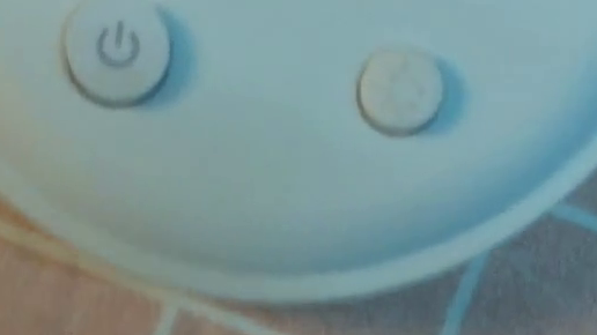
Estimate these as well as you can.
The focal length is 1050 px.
<question>Depth check: which is nearer the camera, the point at (228, 327) or the point at (347, 156)?</question>
<answer>The point at (347, 156)</answer>
<question>Depth check: which is nearer the camera, the point at (120, 320) or the point at (204, 193)?</question>
<answer>The point at (204, 193)</answer>
<question>Looking at this photo, what's the depth of the point at (360, 216)?</question>
<answer>6.2 inches</answer>
<question>How far apart, point to point, are the point at (228, 327) and the point at (120, 320)?</question>
<answer>0.7 inches</answer>
<question>How long would a straight line from the point at (347, 156) to the point at (204, 193) be?</question>
<answer>0.9 inches</answer>
